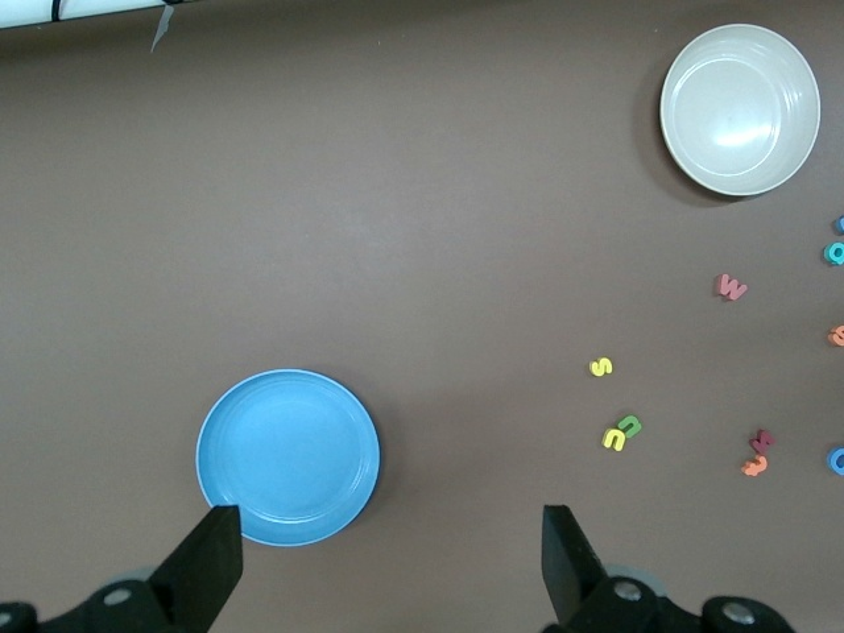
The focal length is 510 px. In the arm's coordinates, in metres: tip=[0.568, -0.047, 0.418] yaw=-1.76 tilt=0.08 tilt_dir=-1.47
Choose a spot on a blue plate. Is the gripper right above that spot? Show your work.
Blue plate: pixel (288, 451)
Where the gripper would land: (389, 353)
Offset right in the picture ≈ -0.118 m
Offset up in the picture ≈ -0.107 m
Picture right, in the arm's axes = (cos(yaw), sin(yaw)) = (cos(-1.76), sin(-1.76)) = (-0.188, -0.982)
Picture up, in the arm's axes = (-sin(yaw), cos(yaw)) = (0.982, -0.188)
Move = offset right * picture right + offset up * picture up = -0.118 * (-0.188, -0.982) + (-0.107) * (0.982, -0.188) = (-0.083, 0.136) m
New position = tip + move = (0.568, -0.047) + (-0.083, 0.136) = (0.485, 0.089) m
Length of the move = sqrt((-0.083)^2 + 0.136^2) = 0.159 m
Lined up (within 0.02 m)? 0.159 >= 0.02, so no
